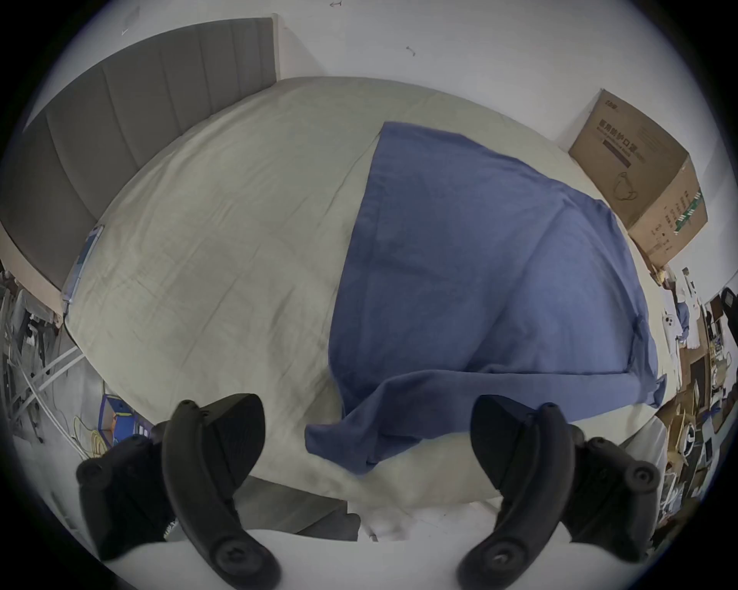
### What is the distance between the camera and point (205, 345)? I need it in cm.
13.0 cm

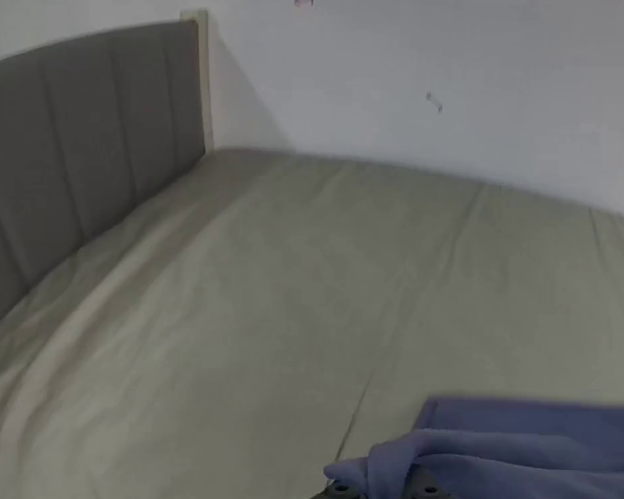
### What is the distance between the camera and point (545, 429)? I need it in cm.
28.6 cm

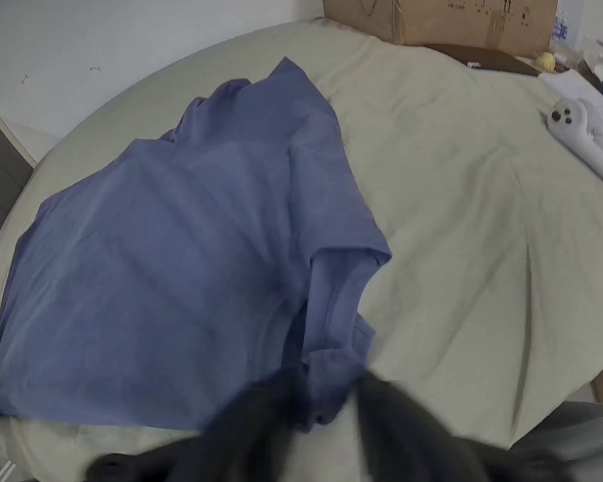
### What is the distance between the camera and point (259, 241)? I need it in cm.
16.9 cm

